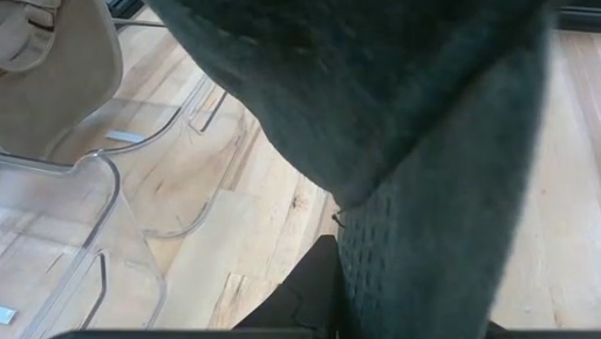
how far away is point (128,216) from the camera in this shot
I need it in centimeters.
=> The z-distance from the camera to point (128,216) is 30.6 centimetres.
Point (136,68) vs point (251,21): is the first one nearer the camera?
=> No.
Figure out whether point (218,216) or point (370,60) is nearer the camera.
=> Comparing how far point (370,60) and point (218,216) are from the camera, the nearer is point (370,60).
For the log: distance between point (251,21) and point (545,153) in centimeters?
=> The 3D distance between point (251,21) and point (545,153) comes to 35.0 centimetres.
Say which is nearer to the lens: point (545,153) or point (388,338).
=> Checking point (545,153) against point (388,338), the one with less depth is point (388,338).
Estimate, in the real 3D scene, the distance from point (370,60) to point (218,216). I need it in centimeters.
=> The vector from point (370,60) to point (218,216) has a length of 26.6 centimetres.
